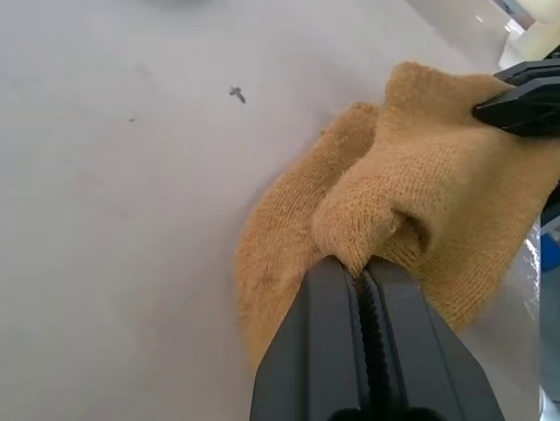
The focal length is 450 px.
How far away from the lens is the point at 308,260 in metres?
0.12

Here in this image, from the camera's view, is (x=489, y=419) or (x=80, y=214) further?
(x=80, y=214)

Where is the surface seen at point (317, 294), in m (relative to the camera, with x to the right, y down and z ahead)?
(0.006, 0.014, 0.076)

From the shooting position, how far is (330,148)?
174mm

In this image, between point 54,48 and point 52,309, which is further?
point 54,48

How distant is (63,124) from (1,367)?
73 millimetres

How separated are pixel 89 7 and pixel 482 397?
18.3 centimetres

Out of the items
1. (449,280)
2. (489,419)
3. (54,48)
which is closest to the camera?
(489,419)

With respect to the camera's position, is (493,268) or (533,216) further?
(533,216)

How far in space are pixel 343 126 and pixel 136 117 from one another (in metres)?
0.08

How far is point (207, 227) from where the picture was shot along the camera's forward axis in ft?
0.46

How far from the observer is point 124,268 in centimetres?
12.0

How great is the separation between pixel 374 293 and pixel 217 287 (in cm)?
6.2

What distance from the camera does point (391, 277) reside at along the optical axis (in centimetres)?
8.1

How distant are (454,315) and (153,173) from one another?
0.10 m

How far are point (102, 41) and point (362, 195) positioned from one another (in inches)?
4.60

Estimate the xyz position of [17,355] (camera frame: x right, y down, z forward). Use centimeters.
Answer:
(-5.6, 3.1, 9.7)

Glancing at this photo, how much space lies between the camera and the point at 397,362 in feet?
0.21

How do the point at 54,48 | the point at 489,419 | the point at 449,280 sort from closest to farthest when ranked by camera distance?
the point at 489,419, the point at 449,280, the point at 54,48

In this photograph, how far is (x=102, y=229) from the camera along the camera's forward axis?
4.87 inches

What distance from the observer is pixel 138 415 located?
0.329 feet

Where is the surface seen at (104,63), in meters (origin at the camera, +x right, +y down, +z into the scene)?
(-0.060, -0.051, 0.162)

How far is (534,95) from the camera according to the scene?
18.3cm
